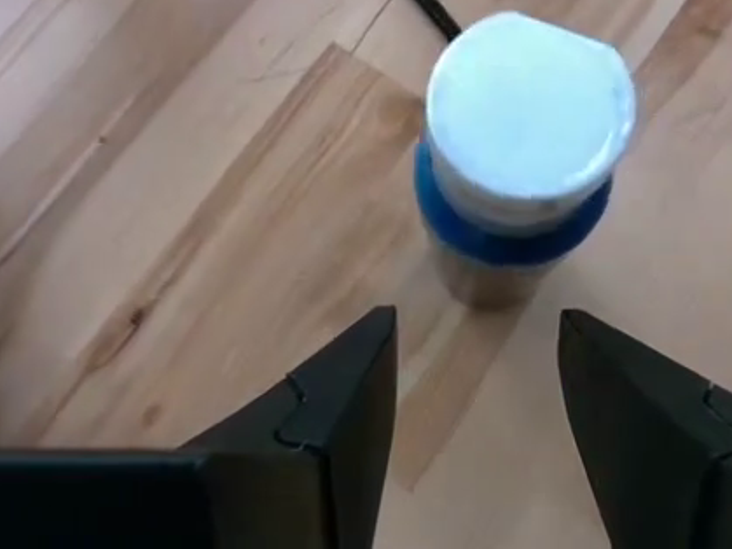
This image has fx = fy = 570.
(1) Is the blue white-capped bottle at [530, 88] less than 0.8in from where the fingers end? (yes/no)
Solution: No
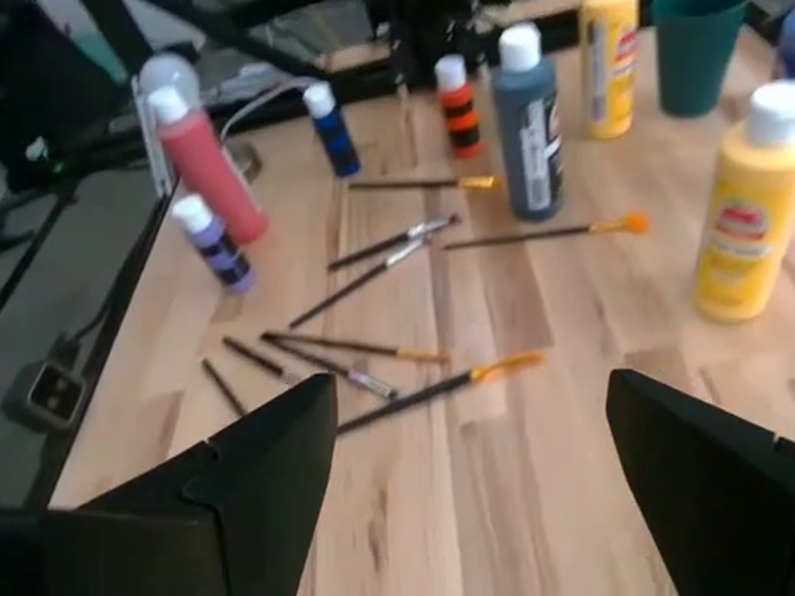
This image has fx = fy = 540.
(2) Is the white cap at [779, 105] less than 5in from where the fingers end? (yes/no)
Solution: No
